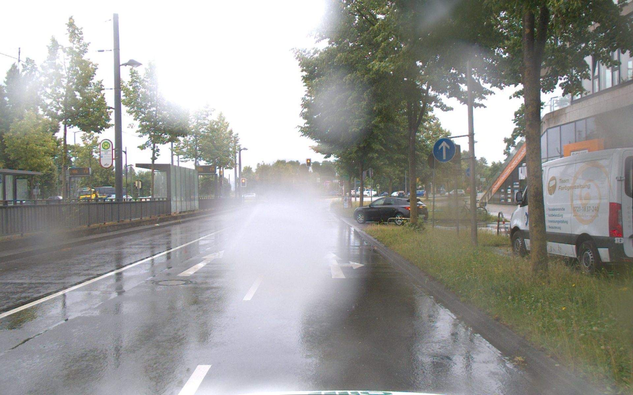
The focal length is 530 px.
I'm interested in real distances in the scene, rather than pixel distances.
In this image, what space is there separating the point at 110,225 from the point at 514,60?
1634 cm

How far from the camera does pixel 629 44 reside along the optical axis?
268 inches

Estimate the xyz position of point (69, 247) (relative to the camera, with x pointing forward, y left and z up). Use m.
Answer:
(15.46, 7.31, -1.47)

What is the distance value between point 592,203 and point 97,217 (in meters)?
16.0

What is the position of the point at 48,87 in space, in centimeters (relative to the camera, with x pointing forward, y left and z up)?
(1712, 879, 329)

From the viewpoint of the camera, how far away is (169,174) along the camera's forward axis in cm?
2927

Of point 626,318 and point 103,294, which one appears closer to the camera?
point 626,318

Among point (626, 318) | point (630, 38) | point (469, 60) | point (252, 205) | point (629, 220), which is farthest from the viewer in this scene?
point (252, 205)

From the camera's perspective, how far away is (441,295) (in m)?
8.39

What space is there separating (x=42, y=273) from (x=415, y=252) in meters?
10.4

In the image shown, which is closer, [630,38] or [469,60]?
[630,38]

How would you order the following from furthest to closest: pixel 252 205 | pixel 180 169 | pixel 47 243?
pixel 252 205, pixel 180 169, pixel 47 243

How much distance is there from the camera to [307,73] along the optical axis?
725 inches

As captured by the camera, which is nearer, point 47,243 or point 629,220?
point 629,220

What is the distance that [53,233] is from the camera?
1585 cm

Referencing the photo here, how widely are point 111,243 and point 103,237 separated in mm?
630

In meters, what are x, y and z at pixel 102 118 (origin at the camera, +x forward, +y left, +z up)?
(18.37, 7.58, 2.50)

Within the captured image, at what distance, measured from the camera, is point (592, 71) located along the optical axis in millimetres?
10650

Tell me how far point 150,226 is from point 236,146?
77.9 ft

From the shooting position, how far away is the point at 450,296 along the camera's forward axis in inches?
313

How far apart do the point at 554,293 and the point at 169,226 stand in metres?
21.7

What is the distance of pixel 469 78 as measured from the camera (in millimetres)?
16482

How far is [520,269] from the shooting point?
25.8 ft
